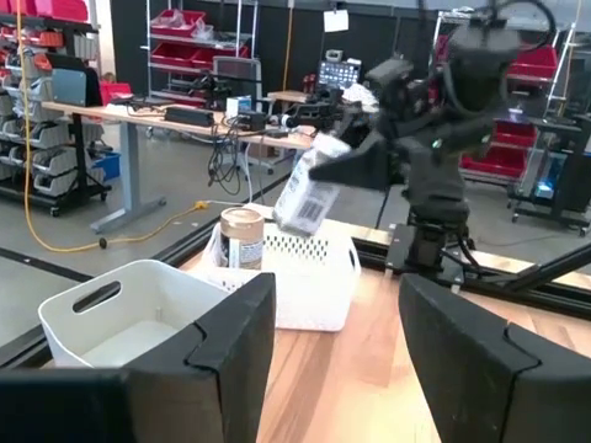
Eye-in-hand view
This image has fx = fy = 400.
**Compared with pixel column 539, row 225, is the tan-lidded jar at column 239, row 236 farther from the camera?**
No.

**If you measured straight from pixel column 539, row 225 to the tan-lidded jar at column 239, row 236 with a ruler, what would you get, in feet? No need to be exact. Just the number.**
13

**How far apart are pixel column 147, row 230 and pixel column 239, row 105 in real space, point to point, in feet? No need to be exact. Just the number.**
4

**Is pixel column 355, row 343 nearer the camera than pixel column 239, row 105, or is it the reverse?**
pixel column 355, row 343

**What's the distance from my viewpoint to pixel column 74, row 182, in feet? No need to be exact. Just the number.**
9

